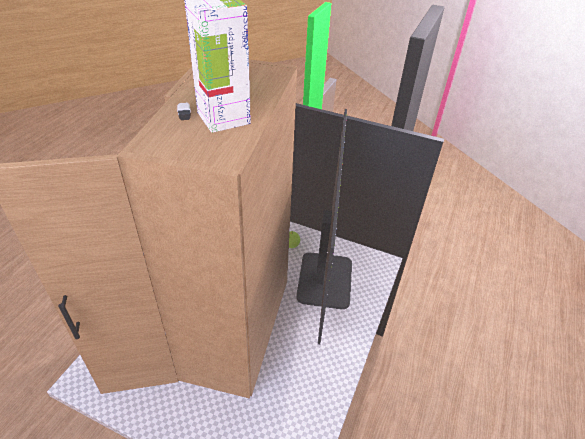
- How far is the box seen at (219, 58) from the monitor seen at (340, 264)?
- 963 mm
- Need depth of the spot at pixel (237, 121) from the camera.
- 788 mm
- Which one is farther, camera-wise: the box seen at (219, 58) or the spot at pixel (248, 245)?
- The spot at pixel (248, 245)
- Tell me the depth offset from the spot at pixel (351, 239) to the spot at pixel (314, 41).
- 496 mm
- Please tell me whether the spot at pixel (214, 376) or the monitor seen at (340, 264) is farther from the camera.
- The monitor seen at (340, 264)
